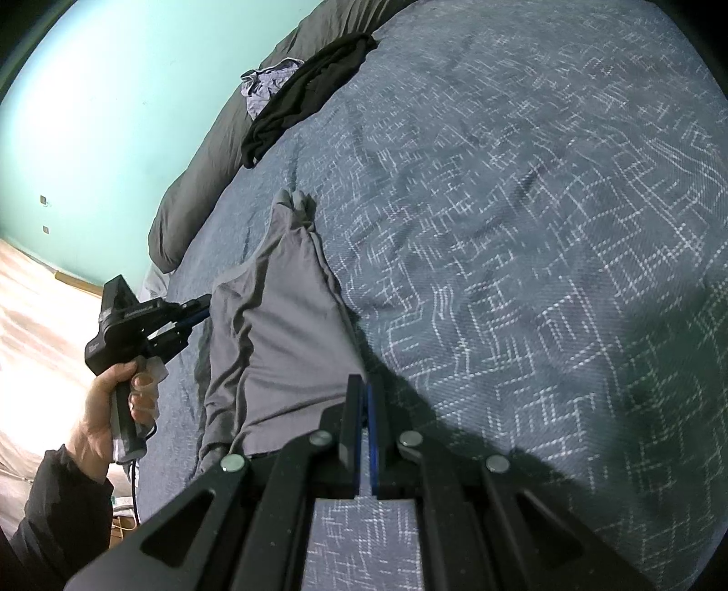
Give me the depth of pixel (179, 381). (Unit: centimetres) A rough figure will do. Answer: approx. 42 centimetres
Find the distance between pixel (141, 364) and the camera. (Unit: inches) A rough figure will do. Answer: approx. 10 inches
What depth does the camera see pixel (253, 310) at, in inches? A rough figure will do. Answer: approx. 9 inches
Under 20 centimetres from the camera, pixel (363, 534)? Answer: yep
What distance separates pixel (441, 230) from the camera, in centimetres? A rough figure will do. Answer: approx. 14 centimetres
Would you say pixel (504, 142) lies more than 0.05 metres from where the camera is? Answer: yep
